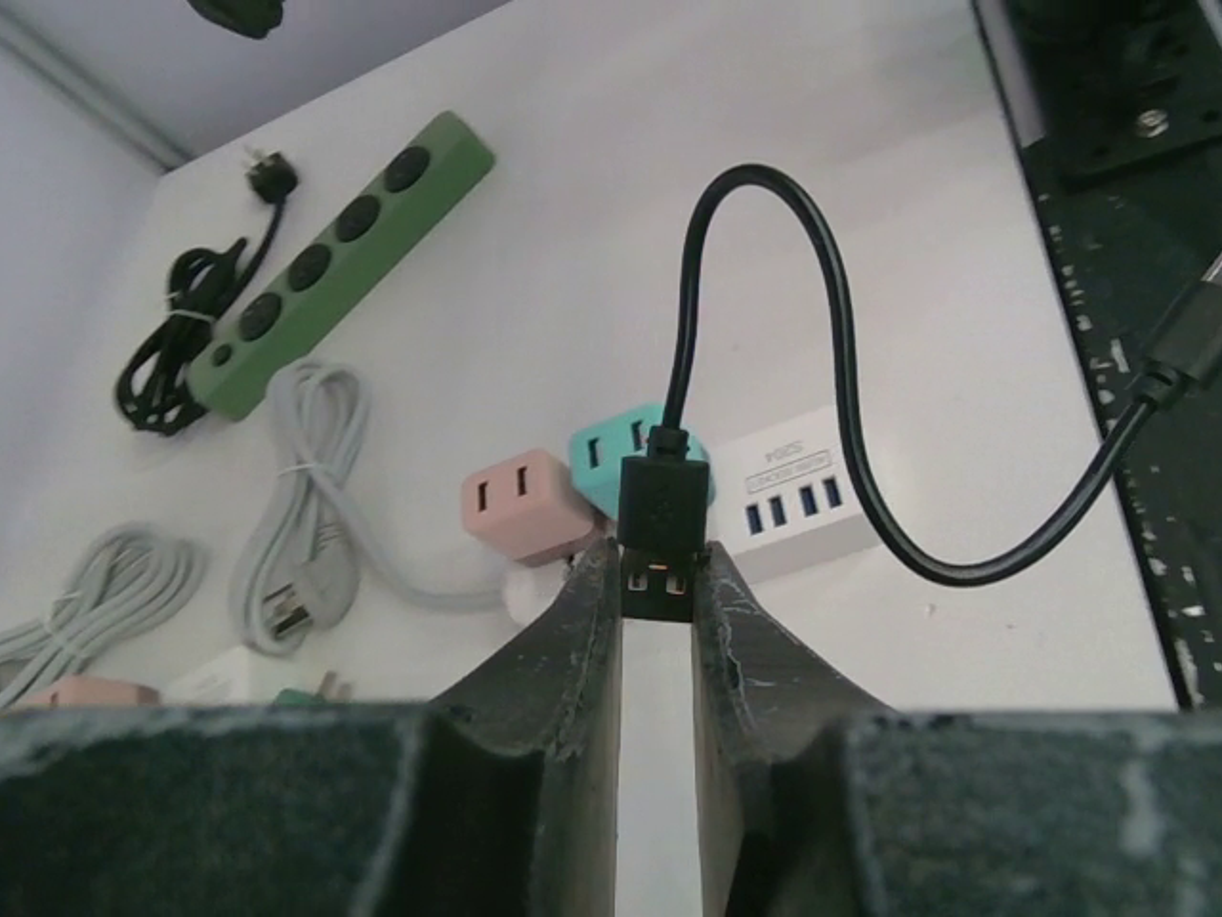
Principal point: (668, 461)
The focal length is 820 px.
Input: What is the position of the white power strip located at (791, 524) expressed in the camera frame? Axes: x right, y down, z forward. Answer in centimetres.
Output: [4.6, 2.3, 30.5]
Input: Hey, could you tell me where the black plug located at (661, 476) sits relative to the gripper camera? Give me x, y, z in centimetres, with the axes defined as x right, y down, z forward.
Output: [-0.1, 0.2, 12.8]
